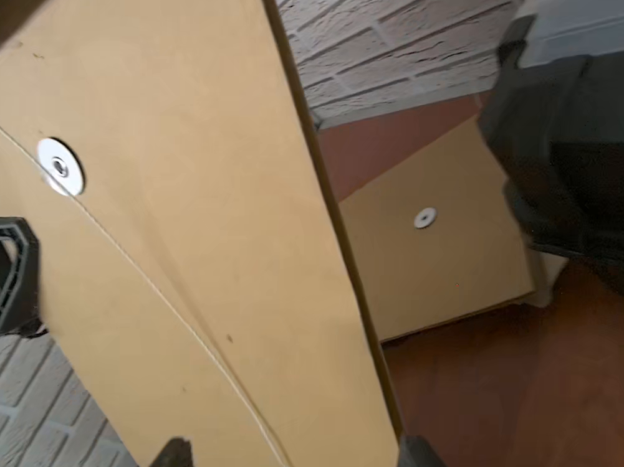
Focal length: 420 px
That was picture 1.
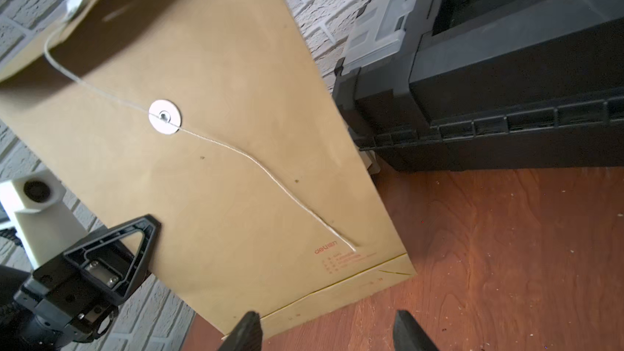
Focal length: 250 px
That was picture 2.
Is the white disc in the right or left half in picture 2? left
